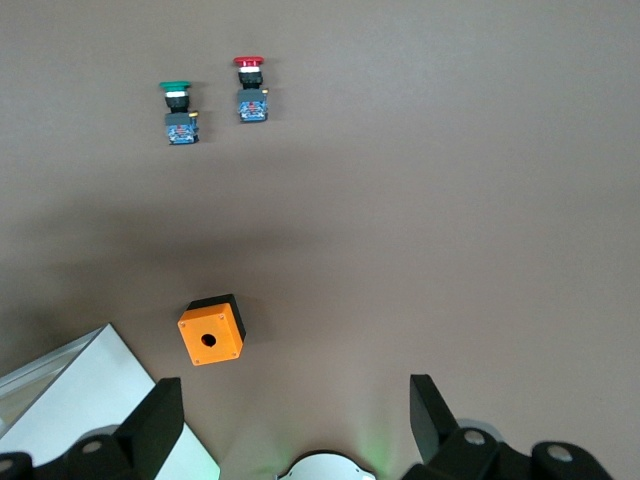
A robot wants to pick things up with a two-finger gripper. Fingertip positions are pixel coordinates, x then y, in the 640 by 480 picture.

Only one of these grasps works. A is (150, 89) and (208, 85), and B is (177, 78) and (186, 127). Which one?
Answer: A

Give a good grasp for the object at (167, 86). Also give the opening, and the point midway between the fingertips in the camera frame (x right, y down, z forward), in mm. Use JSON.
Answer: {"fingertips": [[163, 113], [205, 112]], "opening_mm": 57, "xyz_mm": [-186, -173, 519]}

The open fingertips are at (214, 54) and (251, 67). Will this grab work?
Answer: No

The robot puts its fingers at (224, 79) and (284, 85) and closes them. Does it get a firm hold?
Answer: Yes

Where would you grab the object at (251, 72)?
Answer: [[232, 91], [275, 89]]

